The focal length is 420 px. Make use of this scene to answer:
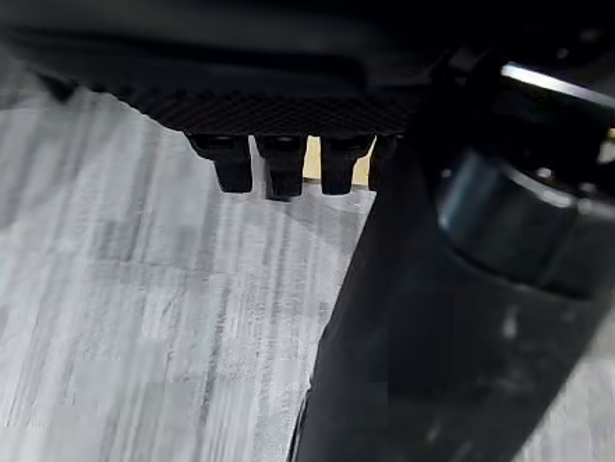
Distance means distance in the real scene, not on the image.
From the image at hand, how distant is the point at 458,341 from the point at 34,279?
72.9 cm

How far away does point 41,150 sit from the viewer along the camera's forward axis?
708mm

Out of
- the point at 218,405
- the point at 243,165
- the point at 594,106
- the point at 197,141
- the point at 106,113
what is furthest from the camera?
the point at 106,113

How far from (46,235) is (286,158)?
0.650 m

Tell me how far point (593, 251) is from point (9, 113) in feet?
2.894

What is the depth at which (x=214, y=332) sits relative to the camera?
625 mm

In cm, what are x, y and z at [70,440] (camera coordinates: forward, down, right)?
(57.0, 28.0, -31.6)

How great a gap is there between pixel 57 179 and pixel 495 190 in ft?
2.547

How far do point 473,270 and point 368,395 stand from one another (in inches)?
1.01

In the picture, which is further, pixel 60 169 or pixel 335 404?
pixel 60 169

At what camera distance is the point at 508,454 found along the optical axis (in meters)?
0.059

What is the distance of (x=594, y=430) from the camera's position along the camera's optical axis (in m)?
0.623

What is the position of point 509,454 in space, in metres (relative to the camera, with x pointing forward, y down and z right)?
(0.059, 0.032, 0.029)

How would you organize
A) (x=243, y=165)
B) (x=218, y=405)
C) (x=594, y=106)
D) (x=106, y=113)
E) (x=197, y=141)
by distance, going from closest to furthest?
(x=594, y=106) < (x=197, y=141) < (x=243, y=165) < (x=218, y=405) < (x=106, y=113)

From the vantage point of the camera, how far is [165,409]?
0.587 meters

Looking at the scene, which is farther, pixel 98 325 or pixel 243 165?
pixel 98 325

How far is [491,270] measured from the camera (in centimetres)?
4.5

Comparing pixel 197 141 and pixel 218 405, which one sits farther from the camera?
pixel 218 405

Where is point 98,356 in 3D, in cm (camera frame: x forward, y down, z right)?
(60.8, 17.9, -29.6)

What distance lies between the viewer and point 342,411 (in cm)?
6.4

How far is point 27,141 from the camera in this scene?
71.2cm

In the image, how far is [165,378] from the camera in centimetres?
60.1

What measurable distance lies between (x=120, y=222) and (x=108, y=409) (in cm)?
27.4
